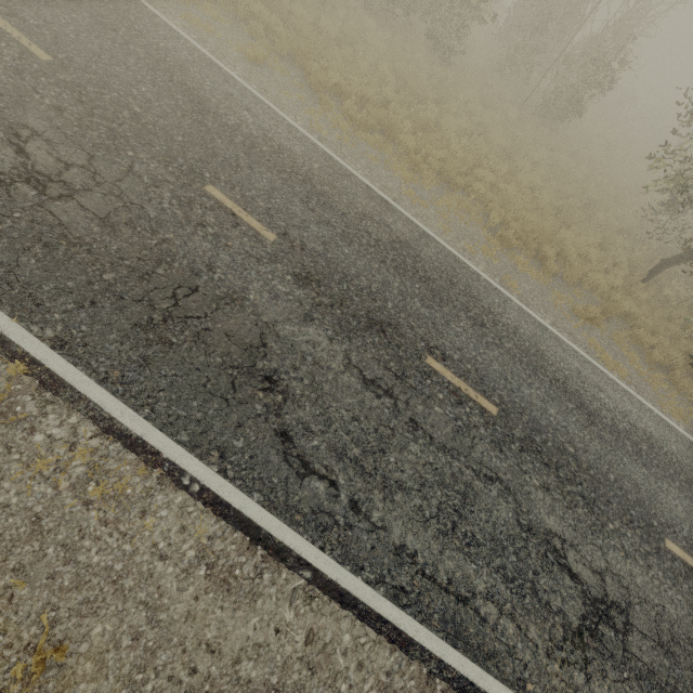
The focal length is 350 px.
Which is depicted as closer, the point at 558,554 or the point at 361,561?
the point at 361,561

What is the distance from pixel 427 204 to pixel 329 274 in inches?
189

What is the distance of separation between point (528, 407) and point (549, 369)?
150 cm

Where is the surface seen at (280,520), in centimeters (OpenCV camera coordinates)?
(-79, 211, 420)

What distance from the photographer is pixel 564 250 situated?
11.5 meters

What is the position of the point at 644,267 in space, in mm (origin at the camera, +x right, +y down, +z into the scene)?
(11811, -3108, 13719)

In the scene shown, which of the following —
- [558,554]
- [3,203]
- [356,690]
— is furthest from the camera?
[558,554]

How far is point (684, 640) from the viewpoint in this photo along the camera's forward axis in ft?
18.5

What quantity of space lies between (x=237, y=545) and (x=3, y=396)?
9.97 feet

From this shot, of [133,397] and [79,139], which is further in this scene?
[79,139]

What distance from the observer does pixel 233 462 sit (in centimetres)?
428

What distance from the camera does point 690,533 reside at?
6949mm

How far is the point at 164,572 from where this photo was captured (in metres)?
3.67

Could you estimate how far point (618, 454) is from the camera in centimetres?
724

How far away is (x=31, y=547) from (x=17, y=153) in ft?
17.4

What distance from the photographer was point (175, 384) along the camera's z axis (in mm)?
4426

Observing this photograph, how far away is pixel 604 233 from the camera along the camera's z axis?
13.2 metres

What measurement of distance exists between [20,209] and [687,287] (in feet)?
65.3

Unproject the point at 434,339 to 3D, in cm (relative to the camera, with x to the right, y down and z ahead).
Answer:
(169, -13, 663)

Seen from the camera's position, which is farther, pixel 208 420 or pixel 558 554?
pixel 558 554

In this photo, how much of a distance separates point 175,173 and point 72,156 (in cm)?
144

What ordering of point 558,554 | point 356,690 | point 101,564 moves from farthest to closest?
point 558,554 > point 356,690 > point 101,564

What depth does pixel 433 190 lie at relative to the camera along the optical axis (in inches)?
395
